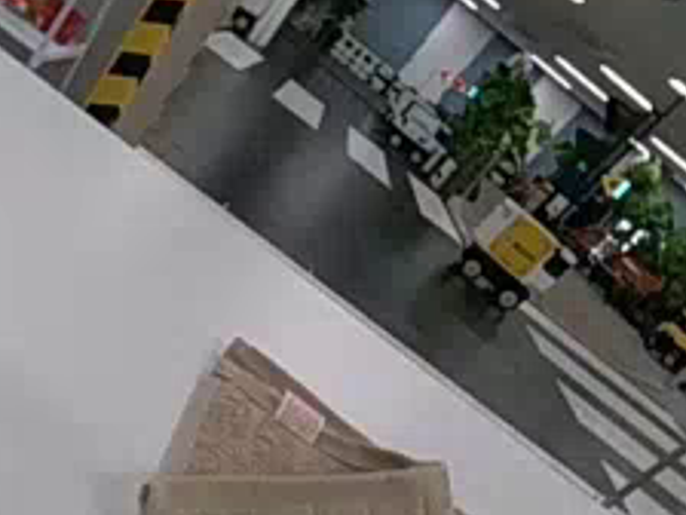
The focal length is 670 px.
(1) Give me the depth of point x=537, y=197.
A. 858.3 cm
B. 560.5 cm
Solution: A. 858.3 cm
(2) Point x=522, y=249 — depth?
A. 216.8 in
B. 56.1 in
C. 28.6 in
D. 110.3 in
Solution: A. 216.8 in
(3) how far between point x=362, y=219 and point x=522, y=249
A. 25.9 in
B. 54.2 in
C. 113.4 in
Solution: B. 54.2 in
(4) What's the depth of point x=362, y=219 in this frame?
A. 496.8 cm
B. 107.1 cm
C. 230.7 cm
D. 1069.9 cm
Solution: A. 496.8 cm
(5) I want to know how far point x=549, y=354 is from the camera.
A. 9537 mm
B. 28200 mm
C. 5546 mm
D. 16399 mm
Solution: C. 5546 mm
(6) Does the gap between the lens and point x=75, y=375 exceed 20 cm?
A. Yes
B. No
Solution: A. Yes
